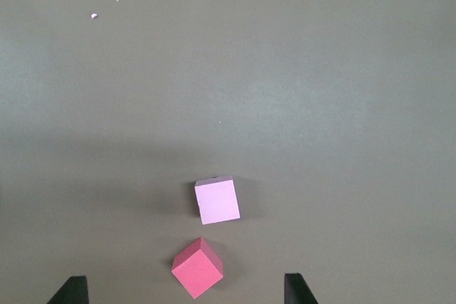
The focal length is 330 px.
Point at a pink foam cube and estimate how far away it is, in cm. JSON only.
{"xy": [196, 267], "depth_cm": 51.8}
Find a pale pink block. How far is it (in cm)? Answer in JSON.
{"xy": [216, 194], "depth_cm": 50.8}
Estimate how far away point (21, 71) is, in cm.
55.5
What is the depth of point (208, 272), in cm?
51.8
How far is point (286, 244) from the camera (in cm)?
57.1
